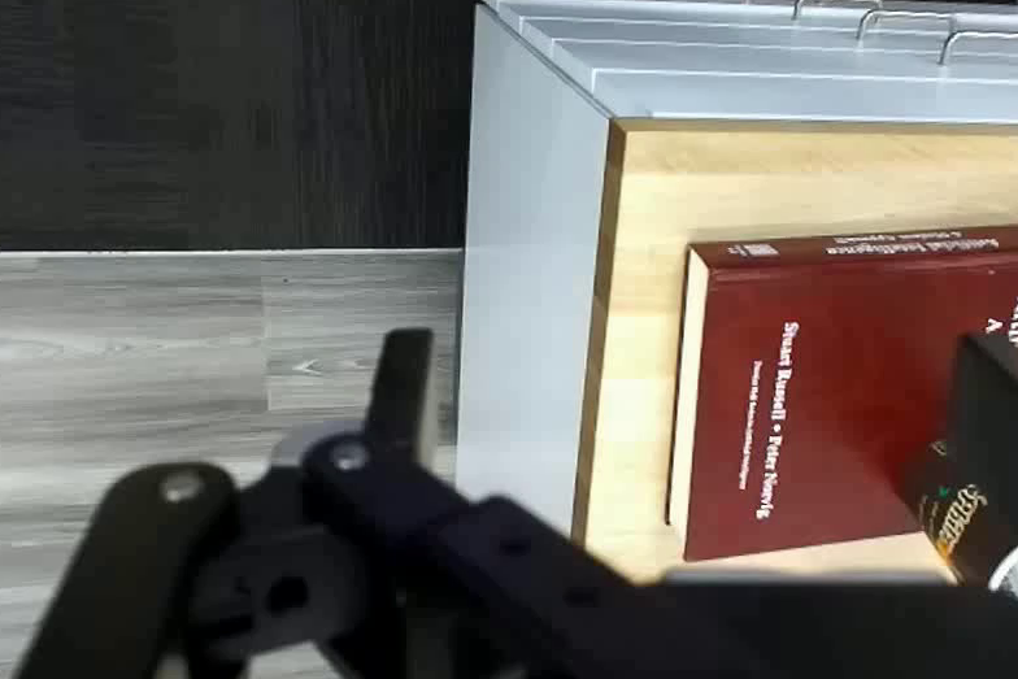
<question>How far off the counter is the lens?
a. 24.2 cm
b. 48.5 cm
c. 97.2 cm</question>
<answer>b.</answer>
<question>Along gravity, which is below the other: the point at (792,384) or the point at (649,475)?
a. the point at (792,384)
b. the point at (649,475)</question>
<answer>b.</answer>
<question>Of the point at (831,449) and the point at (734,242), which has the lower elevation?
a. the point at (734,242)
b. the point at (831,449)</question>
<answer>a.</answer>
